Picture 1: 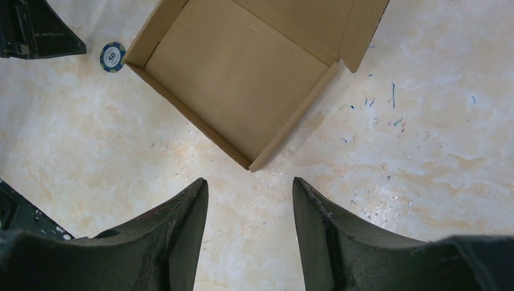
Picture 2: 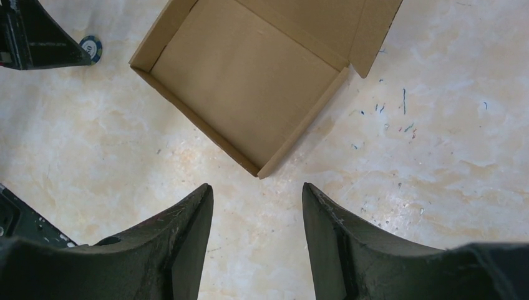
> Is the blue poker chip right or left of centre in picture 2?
Left.
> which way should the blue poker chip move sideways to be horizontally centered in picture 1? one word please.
Right.
